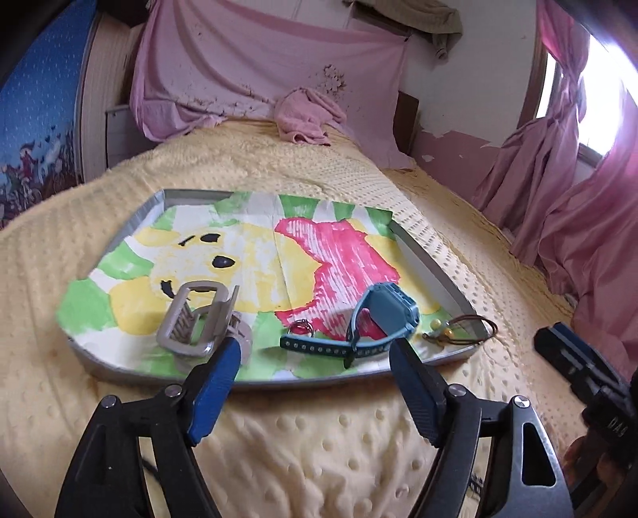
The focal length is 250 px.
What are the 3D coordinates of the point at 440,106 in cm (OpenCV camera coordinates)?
(83.6, -115.1, 119.1)

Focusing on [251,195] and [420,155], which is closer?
[251,195]

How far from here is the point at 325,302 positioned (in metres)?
0.226

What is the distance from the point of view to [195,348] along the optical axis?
0.121 metres

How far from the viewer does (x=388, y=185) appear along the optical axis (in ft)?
2.181

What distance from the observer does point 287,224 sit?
0.312 metres

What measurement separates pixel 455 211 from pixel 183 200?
0.976m

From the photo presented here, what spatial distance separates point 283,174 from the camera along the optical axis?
0.512m

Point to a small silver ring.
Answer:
(302, 330)

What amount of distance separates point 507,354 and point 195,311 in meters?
0.343

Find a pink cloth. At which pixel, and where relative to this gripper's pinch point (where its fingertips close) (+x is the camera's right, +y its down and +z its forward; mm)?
(307, 116), offset (-35, -761, 800)

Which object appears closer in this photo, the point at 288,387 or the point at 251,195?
the point at 288,387

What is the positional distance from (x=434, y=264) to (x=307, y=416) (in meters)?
0.248

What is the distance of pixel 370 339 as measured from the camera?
20.0 cm

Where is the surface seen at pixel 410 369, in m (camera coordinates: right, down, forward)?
(0.038, 0.036, 0.088)

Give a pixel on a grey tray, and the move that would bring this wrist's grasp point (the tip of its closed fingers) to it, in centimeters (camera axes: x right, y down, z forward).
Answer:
(435, 275), offset (15.3, -3.8, 15.8)

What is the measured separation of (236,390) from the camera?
12.9 cm

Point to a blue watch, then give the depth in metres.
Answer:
(379, 319), 0.202 metres

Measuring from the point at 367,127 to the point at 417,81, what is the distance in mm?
609

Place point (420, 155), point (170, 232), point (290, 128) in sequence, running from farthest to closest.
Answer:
point (420, 155) > point (290, 128) > point (170, 232)

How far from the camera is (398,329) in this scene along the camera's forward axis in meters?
0.185
